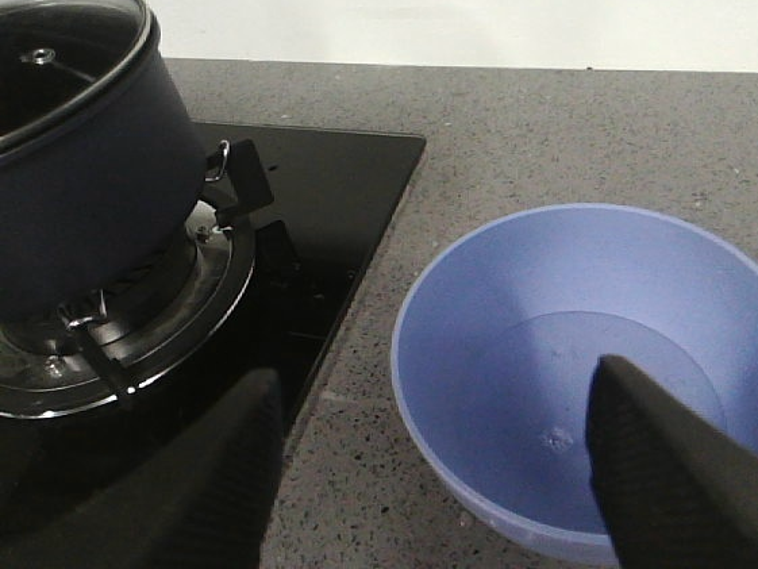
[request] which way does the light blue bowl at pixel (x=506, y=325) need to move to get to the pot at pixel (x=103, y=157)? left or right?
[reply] left
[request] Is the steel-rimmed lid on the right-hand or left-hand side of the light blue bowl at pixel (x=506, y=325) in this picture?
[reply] left
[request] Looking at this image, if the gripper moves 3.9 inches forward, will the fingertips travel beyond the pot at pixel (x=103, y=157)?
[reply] nope
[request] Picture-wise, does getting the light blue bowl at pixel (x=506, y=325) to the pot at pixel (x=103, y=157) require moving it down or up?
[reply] up
